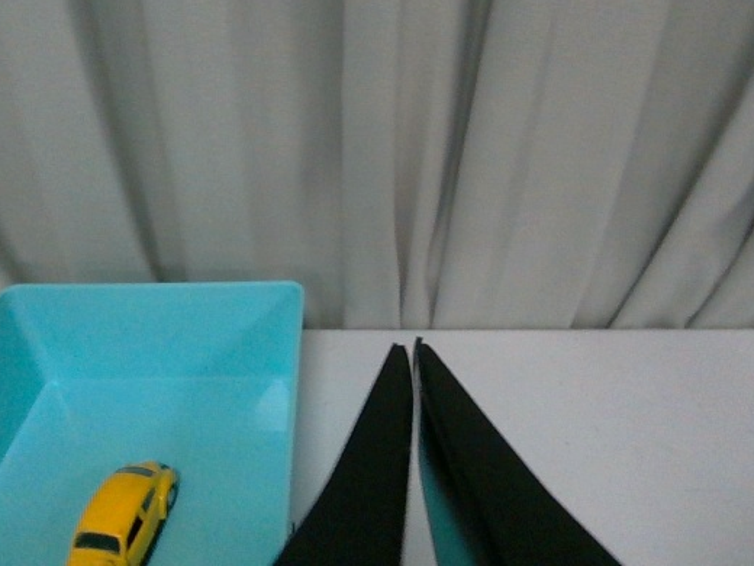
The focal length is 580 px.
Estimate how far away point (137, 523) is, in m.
0.361
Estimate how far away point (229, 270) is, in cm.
51.4
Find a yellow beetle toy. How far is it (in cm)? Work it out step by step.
Location: (126, 517)
Endpoints: (90, 503), (157, 534)
Size in pixels = √((157 − 90)² + (534 − 503)²) = 74 px
Actual size ≈ 5.0 cm
Distance = focal length × actual size ÷ size in pixels = 580 × 5.0 ÷ 74 = 39.2 cm
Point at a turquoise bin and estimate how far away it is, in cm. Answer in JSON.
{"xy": [60, 408], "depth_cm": 48.2}
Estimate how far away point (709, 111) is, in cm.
44.4
